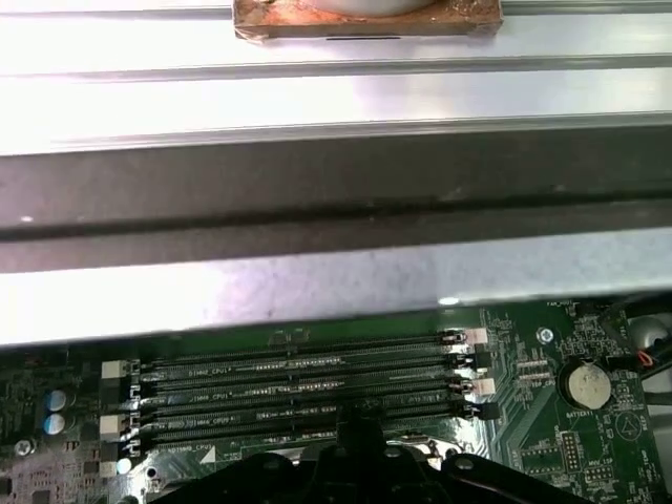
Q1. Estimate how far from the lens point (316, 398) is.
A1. About 18.1 centimetres.

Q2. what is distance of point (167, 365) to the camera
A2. About 17.9 centimetres.

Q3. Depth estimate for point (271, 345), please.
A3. About 18.5 centimetres.

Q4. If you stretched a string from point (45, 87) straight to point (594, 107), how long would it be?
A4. About 31.2 centimetres.

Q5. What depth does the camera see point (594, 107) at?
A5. About 24.4 centimetres.

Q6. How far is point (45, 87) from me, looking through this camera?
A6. About 22.2 centimetres.

